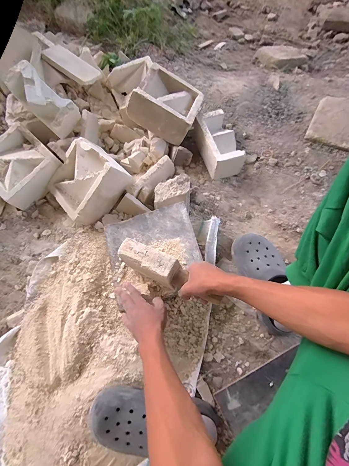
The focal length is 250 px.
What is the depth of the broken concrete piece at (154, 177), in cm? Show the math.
Edge pixels: (170, 159), (136, 197)
Actual span ≈ 16.3 cm
Span in pixels = √((170 - 136)² + (197 - 159)²) = 51 px
Depth = focal length × actual span / span in pixels = 250 × 16.3 / 51 = 79.9 cm
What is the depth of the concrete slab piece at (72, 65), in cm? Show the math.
Edge pixels: (45, 49), (95, 82)
Actual span ≈ 21.9 cm
Span in pixels = √((95 - 45)² + (82 - 49)²) = 60 px
Depth = focal length × actual span / span in pixels = 250 × 21.9 / 60 = 91.2 cm
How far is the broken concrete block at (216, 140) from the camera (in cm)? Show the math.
Edge pixels: (205, 113), (233, 176)
Actual span ≈ 23.1 cm
Span in pixels = √((233 - 205)² + (176 - 113)²) = 69 px
Depth = focal length × actual span / span in pixels = 250 × 23.1 / 69 = 83.7 cm
